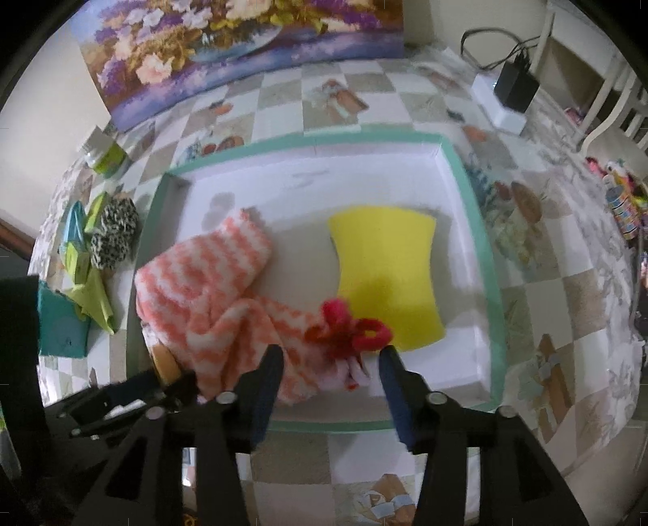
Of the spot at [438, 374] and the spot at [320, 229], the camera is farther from the spot at [320, 229].
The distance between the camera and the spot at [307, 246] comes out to 19.8 centimetres.
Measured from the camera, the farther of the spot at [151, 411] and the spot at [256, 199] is the spot at [256, 199].
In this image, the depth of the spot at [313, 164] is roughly 22.1 centimetres.
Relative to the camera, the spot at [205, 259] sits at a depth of 16.7 centimetres.
